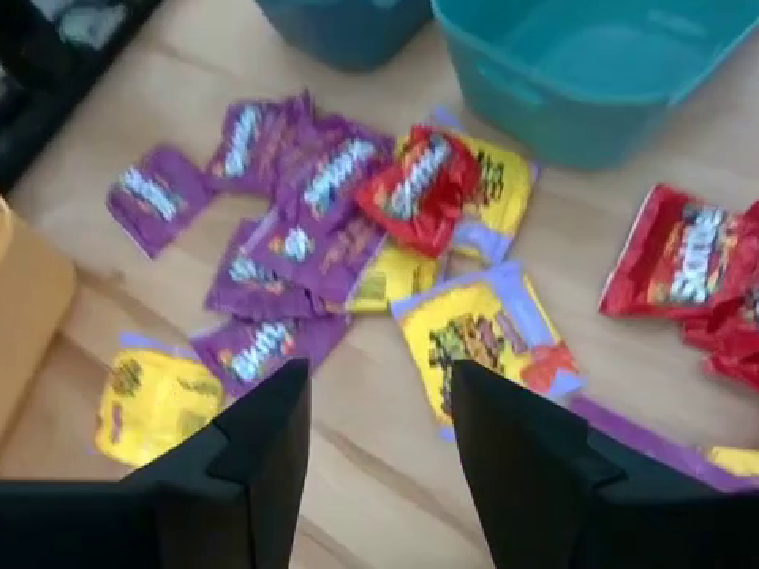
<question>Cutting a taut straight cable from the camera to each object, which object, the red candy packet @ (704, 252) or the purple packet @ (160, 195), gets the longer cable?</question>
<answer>the purple packet</answer>
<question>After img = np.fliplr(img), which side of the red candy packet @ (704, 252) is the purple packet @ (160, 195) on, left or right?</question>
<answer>right</answer>
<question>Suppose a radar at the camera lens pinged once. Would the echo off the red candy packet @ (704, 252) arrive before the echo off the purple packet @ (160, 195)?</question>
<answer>yes</answer>
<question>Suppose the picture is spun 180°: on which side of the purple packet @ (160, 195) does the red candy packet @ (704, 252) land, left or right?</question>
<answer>left</answer>
